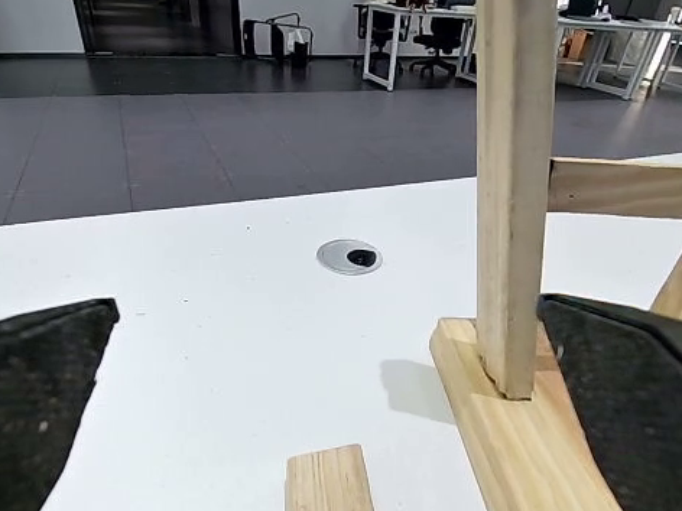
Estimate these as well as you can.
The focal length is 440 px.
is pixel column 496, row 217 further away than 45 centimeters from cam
nope
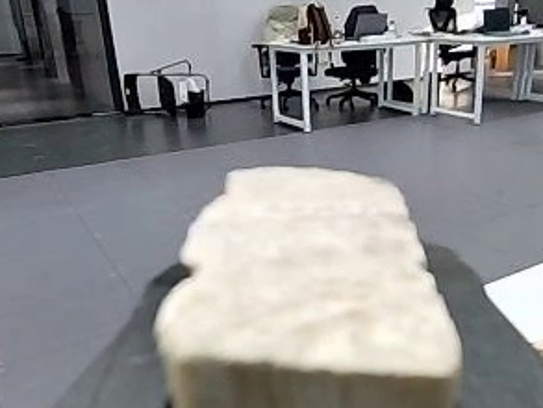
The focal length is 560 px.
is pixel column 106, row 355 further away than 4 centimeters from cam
yep
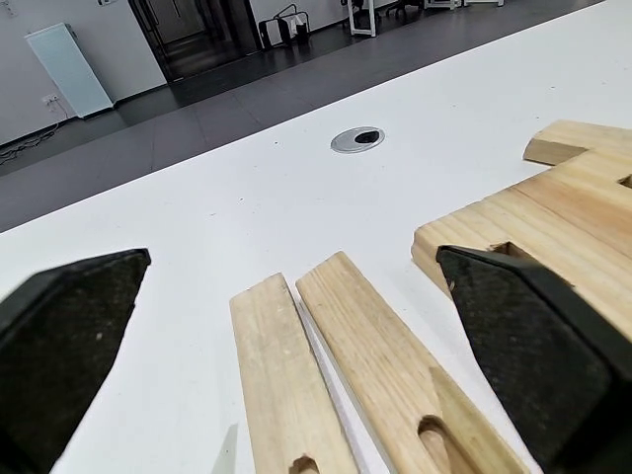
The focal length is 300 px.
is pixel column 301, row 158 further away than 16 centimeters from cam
yep
